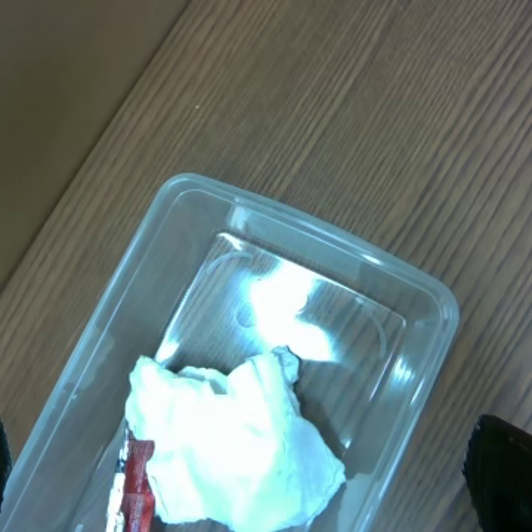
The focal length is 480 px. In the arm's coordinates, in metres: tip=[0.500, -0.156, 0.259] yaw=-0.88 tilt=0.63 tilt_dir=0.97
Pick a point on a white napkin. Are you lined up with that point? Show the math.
White napkin: pixel (244, 466)
Spot straight below the gripper: (307, 375)
Gap right in the picture ≈ -0.040 m
Gap up in the picture ≈ -0.058 m
Picture right, in the arm's axes = (cos(yaw), sin(yaw)) = (cos(-0.88), sin(-0.88)) = (0.637, -0.771)
Picture up, in the arm's axes = (-sin(yaw), cos(yaw)) = (0.771, 0.637)
Move = gap right * picture right + gap up * picture up = -0.040 * (0.637, -0.771) + (-0.058) * (0.771, 0.637) = (-0.070, -0.006) m
Goal = tip + move = (0.500, -0.156) + (-0.070, -0.006) = (0.430, -0.162) m
Distance to move = sqrt((-0.070)^2 + (-0.006)^2) = 0.070 m
Lined up (within 0.02 m)? 0.070 >= 0.02, so no
